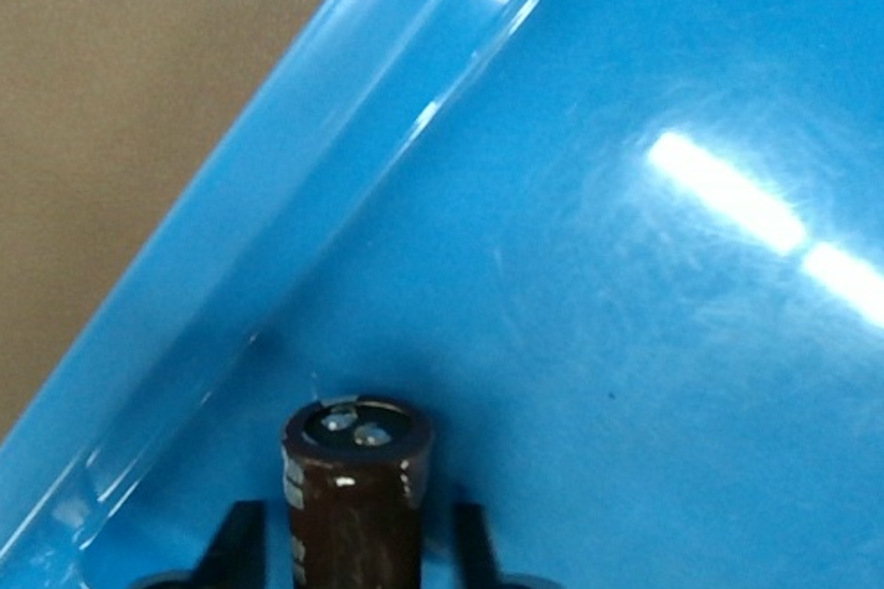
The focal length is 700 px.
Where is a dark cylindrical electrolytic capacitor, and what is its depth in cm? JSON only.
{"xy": [355, 454], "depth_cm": 12.2}
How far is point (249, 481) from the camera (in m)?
0.16
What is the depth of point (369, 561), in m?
0.12
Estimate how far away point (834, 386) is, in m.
0.14
